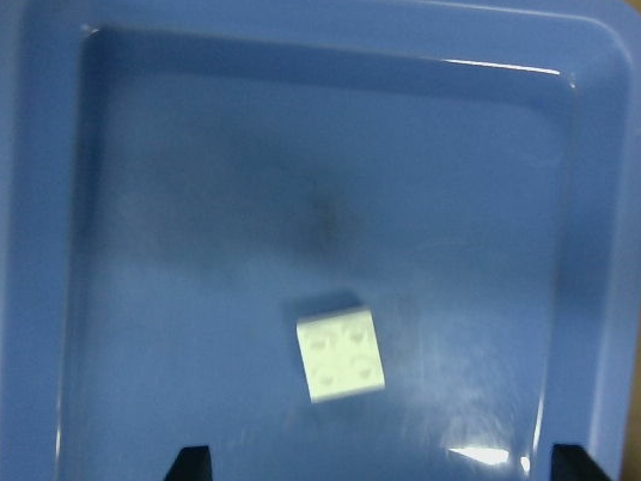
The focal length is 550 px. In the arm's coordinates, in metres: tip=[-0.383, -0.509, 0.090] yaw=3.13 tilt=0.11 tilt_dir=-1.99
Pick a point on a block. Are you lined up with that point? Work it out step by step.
Block: at (341, 353)
Going straight down, the gripper lands at: (364, 391)
Error right in the picture ≈ -0.009 m
Error up in the picture ≈ 0.016 m
Picture right, in the arm's axes = (cos(yaw), sin(yaw)) = (cos(3.13), sin(3.13)) = (-1.000, 0.012)
Picture up, in the arm's axes = (-sin(yaw), cos(yaw)) = (-0.012, -1.000)
Move = error right × picture right + error up × picture up = -0.009 × (-1.000, 0.012) + 0.016 × (-0.012, -1.000) = (0.009, -0.016) m
Goal = tip + move = (-0.383, -0.509) + (0.009, -0.016) = (-0.374, -0.525) m
Length of the move = √(0.009² + (-0.016)²) = 0.018 m
Lined up (within 0.02 m)? 0.018 < 0.02, so yes
